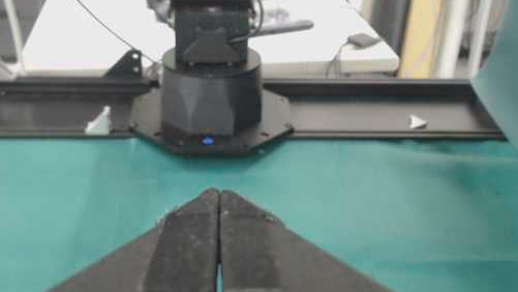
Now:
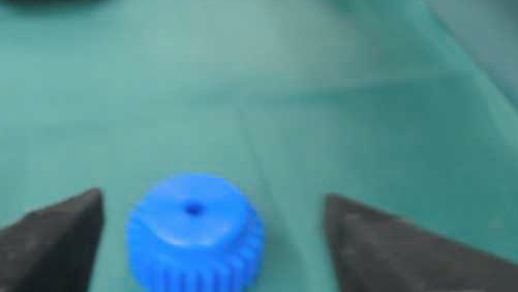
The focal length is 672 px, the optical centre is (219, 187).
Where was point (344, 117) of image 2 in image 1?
[462, 285]
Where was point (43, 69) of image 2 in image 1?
hidden
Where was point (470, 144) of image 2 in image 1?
out of view
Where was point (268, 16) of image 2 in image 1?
[396, 187]
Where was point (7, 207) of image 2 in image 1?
out of view
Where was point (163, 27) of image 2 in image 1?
[303, 188]
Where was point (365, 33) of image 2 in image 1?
[484, 211]
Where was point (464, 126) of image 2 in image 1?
out of view
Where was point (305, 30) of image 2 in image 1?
[429, 203]
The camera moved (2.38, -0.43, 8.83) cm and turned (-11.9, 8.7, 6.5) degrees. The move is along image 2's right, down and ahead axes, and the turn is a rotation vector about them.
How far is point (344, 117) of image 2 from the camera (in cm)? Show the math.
Same point in image 1: (462, 285)
Lens distortion: small
With the camera's turn undone = (462, 285) rotated by (11.9, -8.7, -6.5) degrees = (352, 122)
Parallax in x = 352 − 344 = 8 px, too small to triangulate
Estimated depth ≈ 52.7 cm
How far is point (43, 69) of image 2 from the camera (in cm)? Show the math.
Same point in image 1: hidden, so can't triangulate
Estimated depth ≈ 57.0 cm
